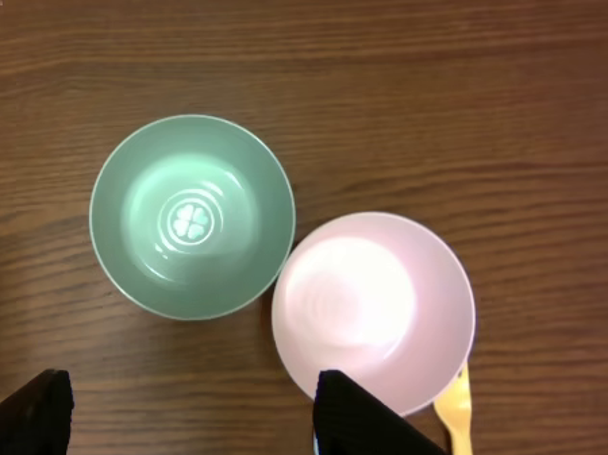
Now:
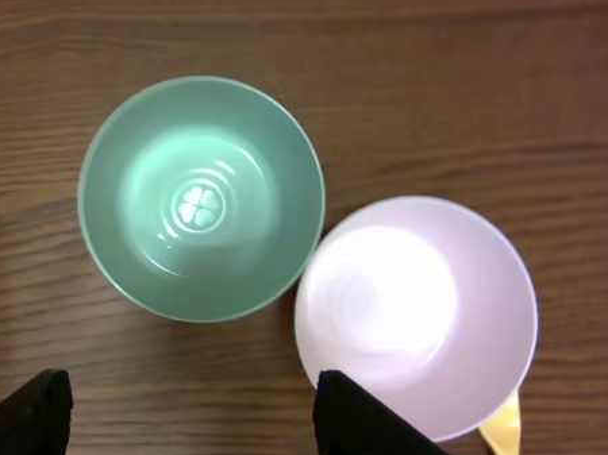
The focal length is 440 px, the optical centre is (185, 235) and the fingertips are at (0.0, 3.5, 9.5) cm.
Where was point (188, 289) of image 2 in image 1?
[182, 293]
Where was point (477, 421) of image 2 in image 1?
[427, 401]
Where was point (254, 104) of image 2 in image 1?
[236, 136]
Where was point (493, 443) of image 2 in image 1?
[448, 423]
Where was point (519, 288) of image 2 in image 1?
[461, 291]
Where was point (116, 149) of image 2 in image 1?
[120, 174]
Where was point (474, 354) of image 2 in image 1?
[427, 347]
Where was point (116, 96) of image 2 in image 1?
[117, 127]
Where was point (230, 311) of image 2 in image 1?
[217, 310]
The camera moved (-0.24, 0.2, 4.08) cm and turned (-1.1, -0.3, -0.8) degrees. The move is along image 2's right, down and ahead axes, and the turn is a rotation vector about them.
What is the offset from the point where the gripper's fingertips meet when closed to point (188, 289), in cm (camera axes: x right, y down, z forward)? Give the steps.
Same point in image 1: (182, 293)
Lens distortion: small
Corrected for the turn = (182, 293) rotated by (1.1, 0.3, 0.8) degrees = (184, 284)
Disparity in y = 284 - 289 = -5 px, too small to triangulate
Depth by eye ~ 24.7 cm
Right of the camera = (x - centre x) * depth / focal length = (188 - 185) * 24.7 / 440 = 0.2 cm
Down from the camera = (y - centre y) * depth / focal length = (289 - 235) * 24.7 / 440 = 3.0 cm
From the fingertips = (right, down, depth) - fingertips = (0.2, 3.0, 24.7) - (0.0, 3.5, 9.5) = (0.2, -0.5, 15.2) cm
Between the fingers? no
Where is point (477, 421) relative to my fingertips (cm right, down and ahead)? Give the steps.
Same point in image 1: (427, 401)
Lens distortion: small
Corrected for the turn = (427, 401) rotated by (1.1, 0.3, 0.8) degrees = (426, 395)
Disparity in x = 426 - 477 = -51 px
Pixels from centre = 426 - 185 = 241 px
Depth = (focal length * move right - pixels from centre * move ahead) / disparity = (440 * (-0.24) - 241 * 4.08) / (-51) = (-105.6 - 983.28) / (-51) = -1088.88 / (-51) = 21.4 cm
Right of the camera ~ 14.4 cm
Down from the camera ~ 9.2 cm
From the fingertips = (right, down, depth) - fingertips = (14.4, 9.2, 21.4) - (0.0, 3.5, 9.5) = (14.4, 5.7, 11.9) cm
Between the fingers? no
